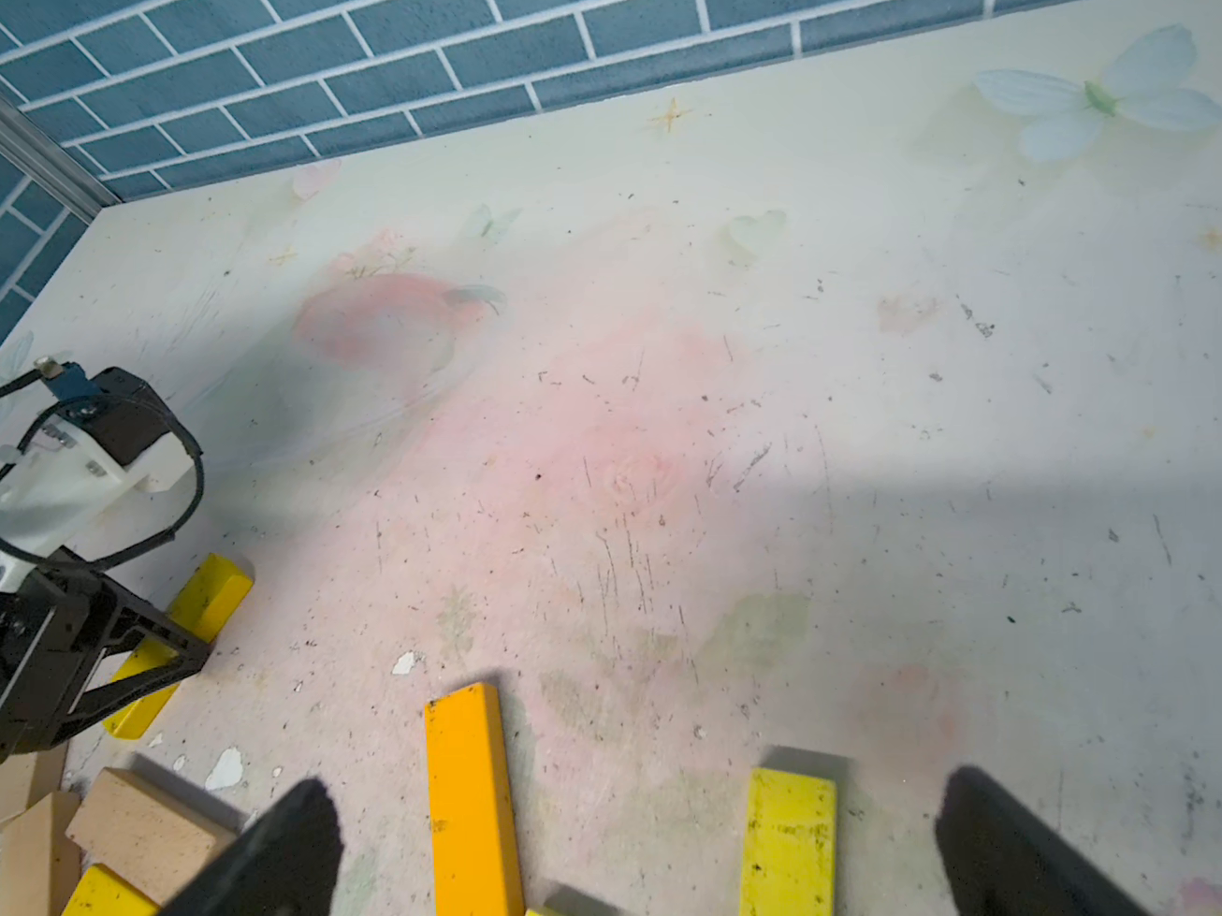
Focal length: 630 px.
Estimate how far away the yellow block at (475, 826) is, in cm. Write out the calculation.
Physical span ≈ 3.3 cm
Edges: (431, 830), (513, 824)
Span in pixels = sqrt((513 - 431)^2 + (830 - 824)^2) = 82 px
Distance from the camera = focal length * physical span / span in pixels = 630 * 3.3 / 82 = 25.4 cm
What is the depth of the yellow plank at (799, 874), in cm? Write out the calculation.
Physical span ≈ 2.9 cm
Edges: (742, 873), (834, 876)
Span in pixels = sqrt((834 - 742)^2 + (876 - 873)^2) = 92 px
Distance from the camera = focal length * physical span / span in pixels = 630 * 2.9 / 92 = 19.9 cm
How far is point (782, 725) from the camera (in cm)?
24.3
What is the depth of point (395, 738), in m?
0.290
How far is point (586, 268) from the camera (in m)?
0.407
